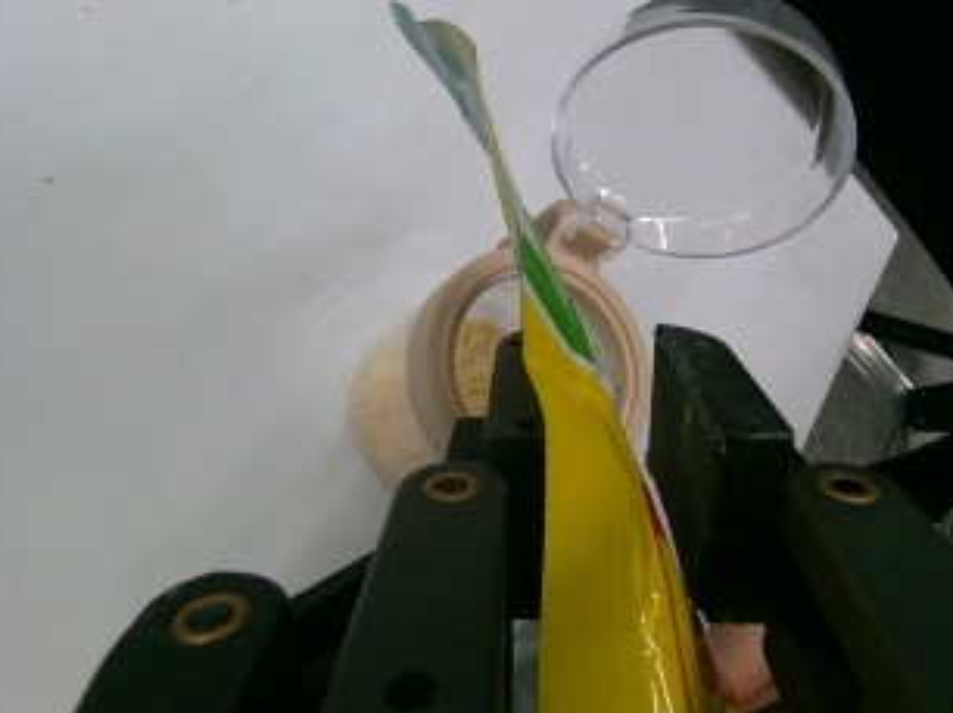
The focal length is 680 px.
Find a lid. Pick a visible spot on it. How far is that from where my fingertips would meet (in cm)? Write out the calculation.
Where the fingertips would meet: pixel (599, 385), depth ≈ 11.2 cm
Lid: pixel (705, 101), depth ≈ 18.5 cm
Forward = object depth - fingertip depth = 18.5 - 11.2 = 7.3 cm
Right of the fingertips ≈ 3.6 cm
Down from the fingertips ≈ -7.7 cm
Total distance = √(forward² + right² + down²) = √(7.3² + 3.6² + (-7.7)²) = 11.2 cm
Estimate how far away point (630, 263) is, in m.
0.352
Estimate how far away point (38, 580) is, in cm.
21.4
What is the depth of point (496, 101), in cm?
33.3
